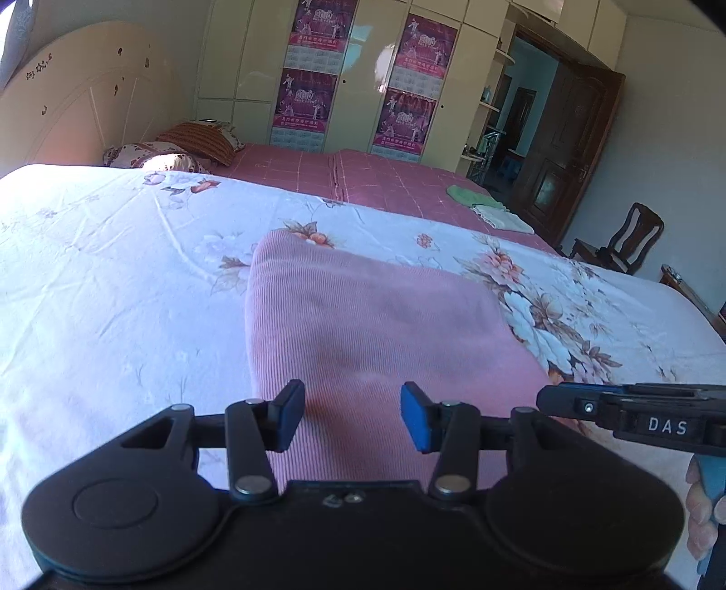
what depth is the pink ribbed garment @ <377, 331> at
[centimetres] Just the number.
23.4

How much distance separates the camera from the floral bedsheet @ <114, 282>, in centimetres? Just the number.
25.2

